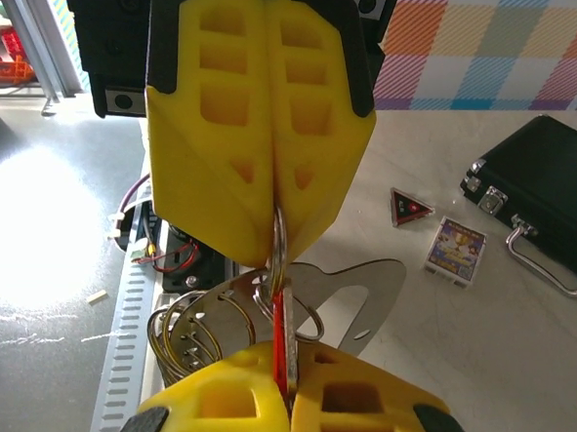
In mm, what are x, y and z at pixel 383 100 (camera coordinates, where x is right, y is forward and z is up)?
(185, 752, 225)

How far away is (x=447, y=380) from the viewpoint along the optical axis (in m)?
0.39

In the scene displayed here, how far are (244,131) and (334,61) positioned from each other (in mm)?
31

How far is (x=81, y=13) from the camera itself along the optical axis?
107mm

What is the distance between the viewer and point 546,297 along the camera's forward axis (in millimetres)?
464

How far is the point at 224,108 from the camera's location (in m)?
0.08

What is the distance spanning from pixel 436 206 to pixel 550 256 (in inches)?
6.08

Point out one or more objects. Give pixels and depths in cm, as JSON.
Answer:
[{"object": "table", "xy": [521, 366], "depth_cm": 40.8}, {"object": "black case", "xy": [551, 180], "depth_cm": 50.6}]

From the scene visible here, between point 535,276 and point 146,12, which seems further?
point 535,276

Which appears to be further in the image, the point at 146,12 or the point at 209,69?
the point at 146,12

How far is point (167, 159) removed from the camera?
0.256 feet

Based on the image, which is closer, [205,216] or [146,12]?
[205,216]

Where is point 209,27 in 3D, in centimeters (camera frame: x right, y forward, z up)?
(-1.8, 8.8, 4.4)

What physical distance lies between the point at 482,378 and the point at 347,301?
0.16 m

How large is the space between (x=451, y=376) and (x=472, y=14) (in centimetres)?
57.4

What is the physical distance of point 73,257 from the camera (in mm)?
451

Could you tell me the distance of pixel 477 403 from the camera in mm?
379

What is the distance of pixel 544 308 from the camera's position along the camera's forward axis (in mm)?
455
